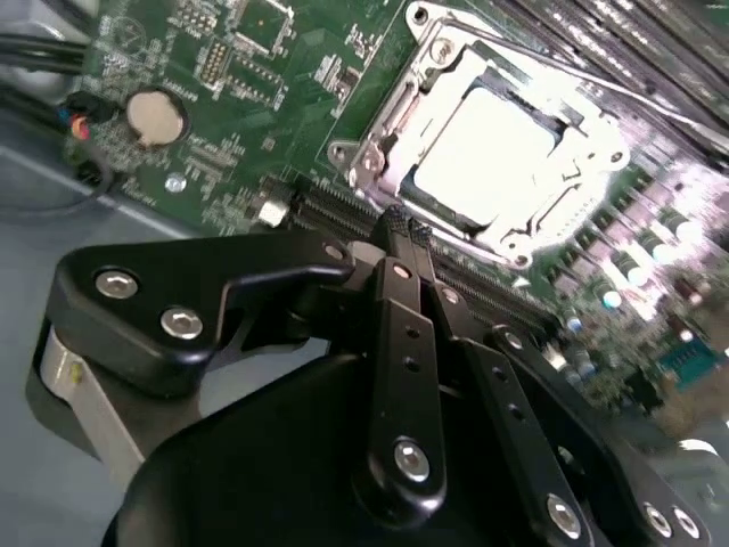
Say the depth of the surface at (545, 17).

roughly 14.9 centimeters

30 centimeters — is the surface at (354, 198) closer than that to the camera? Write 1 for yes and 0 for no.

1

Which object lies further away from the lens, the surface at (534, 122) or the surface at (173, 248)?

the surface at (534, 122)

